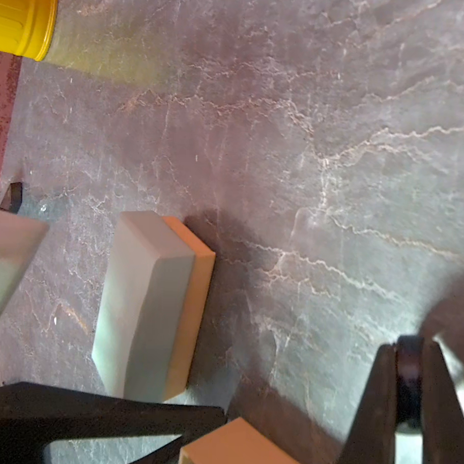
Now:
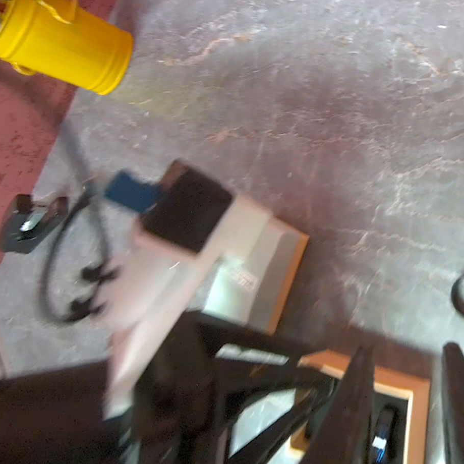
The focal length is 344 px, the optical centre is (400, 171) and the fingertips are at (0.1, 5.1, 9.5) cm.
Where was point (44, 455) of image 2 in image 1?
out of view
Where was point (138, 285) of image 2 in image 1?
out of view
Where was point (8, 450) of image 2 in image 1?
out of view
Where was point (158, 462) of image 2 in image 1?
out of view
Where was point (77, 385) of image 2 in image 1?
out of view
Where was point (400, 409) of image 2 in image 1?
out of view
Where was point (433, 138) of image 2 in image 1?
[374, 93]
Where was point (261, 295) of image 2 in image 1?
[140, 346]
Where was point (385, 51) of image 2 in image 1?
out of view
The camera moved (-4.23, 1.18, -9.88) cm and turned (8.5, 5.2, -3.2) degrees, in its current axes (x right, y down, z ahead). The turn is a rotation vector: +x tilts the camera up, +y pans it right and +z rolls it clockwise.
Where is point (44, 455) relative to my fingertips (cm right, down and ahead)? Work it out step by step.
Match in image 1: out of view, so can't triangulate
Depth: about 12.3 cm
Right of the camera: about -12.8 cm
Down from the camera: about 9.5 cm
From the fingertips = (right, down, depth) - fingertips = (-12.8, 9.5, 12.3) - (0.1, 5.1, 9.5) = (-12.9, 4.4, 2.8) cm
Would the fingertips close on that exact spot? no
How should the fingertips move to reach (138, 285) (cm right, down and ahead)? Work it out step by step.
Match in image 1: out of view, so can't triangulate
Depth: about 14.6 cm
Right of the camera: about -11.2 cm
Down from the camera: about 4.5 cm
From the fingertips = (right, down, depth) - fingertips = (-11.2, 4.5, 14.6) - (0.1, 5.1, 9.5) = (-11.3, -0.6, 5.1) cm
Would the fingertips close on that exact spot? no
